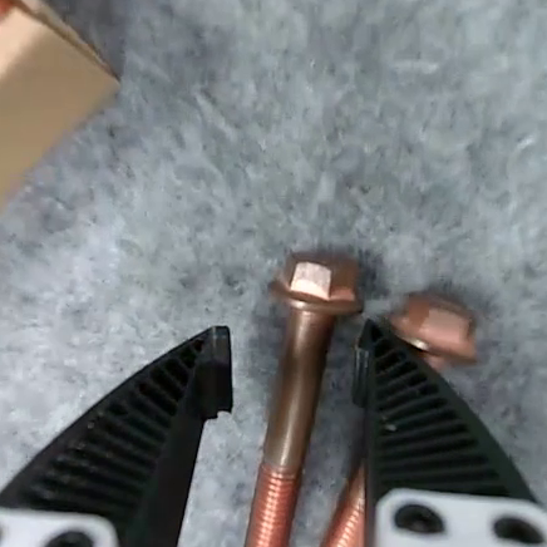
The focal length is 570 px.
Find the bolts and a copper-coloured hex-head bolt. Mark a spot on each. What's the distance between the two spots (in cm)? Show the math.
Bolts: at (300, 370), depth: about 12.5 cm
Copper-coloured hex-head bolt: at (309, 285), depth: about 12.1 cm
Offset across the image: about 1.9 cm
Depth offset = 12.5 - 12.1 = 0.4 cm
Straight-line distance = sqrt(offset across the image^2 + depth offset^2) = sqrt(1.9^2 + 0.4^2) = 1.9 cm
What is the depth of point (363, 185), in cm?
12.4
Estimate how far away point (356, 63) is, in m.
0.122
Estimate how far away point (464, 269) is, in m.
0.124
